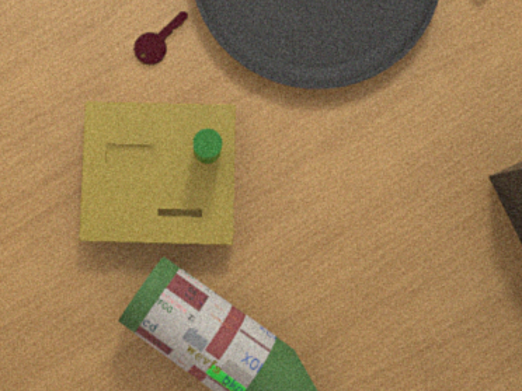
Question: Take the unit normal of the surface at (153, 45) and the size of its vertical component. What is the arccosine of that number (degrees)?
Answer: 0°

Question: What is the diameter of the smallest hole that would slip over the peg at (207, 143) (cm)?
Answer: 2.1 centimetres

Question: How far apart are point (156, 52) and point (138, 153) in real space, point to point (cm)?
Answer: 8.7 centimetres

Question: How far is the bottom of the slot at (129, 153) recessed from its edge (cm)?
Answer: 0.3 centimetres

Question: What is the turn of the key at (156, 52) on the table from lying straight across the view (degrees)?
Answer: 54°

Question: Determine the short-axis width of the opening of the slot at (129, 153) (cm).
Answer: 1.4 centimetres

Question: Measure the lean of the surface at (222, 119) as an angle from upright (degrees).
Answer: 90°

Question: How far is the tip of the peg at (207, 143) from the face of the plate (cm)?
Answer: 4.1 centimetres

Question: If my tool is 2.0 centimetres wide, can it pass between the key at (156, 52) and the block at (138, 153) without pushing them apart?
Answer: yes

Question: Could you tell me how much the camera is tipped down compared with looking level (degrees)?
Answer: 84°

